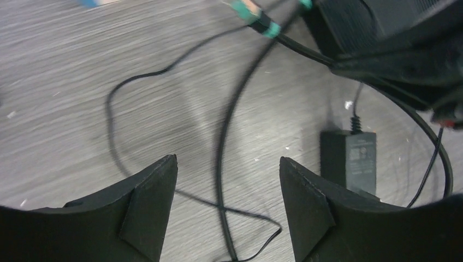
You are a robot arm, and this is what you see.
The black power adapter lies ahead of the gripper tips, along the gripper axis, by 1.7 in.
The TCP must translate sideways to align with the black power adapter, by 4.2 in to the right.
